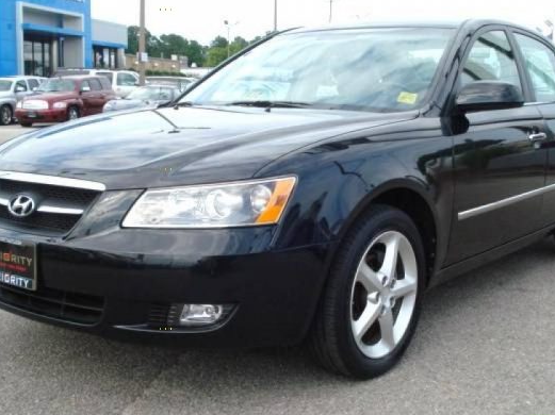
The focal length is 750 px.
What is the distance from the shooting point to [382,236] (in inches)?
121

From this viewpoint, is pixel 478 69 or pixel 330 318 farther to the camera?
pixel 478 69

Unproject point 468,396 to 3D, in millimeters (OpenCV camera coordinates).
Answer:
(749, 743, 2932)

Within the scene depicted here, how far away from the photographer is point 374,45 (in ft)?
13.0

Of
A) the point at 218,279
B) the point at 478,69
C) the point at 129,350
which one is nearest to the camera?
the point at 218,279

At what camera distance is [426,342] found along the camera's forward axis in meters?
3.54

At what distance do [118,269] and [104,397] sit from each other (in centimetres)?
60

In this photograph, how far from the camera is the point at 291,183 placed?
2.69m

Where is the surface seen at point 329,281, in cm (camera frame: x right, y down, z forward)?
(20, 28, 283)

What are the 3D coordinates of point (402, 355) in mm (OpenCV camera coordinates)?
(549, 655, 3291)

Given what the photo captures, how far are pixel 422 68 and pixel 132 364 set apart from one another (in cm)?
199

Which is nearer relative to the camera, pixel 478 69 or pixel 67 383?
pixel 67 383

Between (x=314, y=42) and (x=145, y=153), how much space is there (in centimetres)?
169

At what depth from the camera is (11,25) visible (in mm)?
39138

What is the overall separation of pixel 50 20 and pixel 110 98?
22.5 meters

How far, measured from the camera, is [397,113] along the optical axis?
11.3ft

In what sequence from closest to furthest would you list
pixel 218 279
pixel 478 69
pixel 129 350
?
pixel 218 279 → pixel 129 350 → pixel 478 69

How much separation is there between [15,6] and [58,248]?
133 feet

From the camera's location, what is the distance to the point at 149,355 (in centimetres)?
329

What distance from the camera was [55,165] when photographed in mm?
2891

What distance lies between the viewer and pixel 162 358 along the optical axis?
3276mm

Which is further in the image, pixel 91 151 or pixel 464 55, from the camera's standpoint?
pixel 464 55

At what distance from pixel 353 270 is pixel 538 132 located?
1.90m
